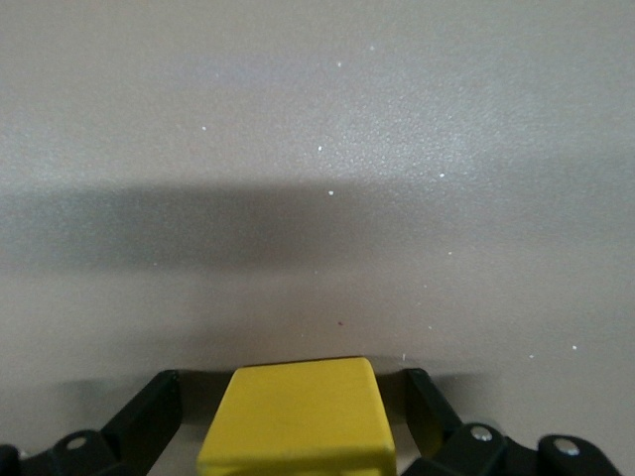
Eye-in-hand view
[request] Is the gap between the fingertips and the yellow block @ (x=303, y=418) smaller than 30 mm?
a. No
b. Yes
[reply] a
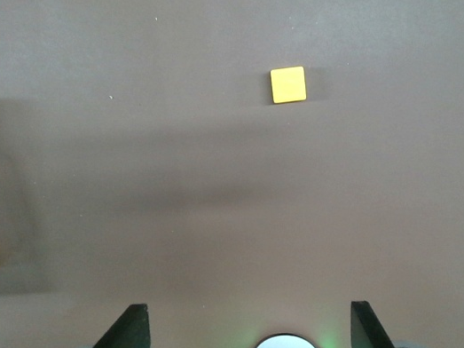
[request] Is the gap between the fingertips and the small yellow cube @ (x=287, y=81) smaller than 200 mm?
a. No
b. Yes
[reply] a
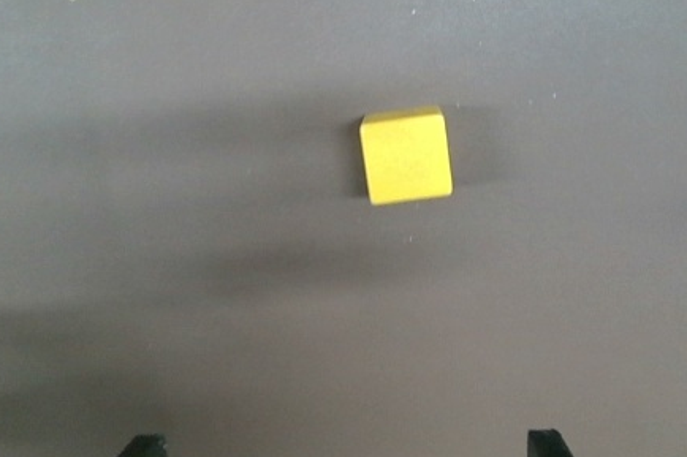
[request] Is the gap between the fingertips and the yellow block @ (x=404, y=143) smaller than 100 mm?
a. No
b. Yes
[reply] a
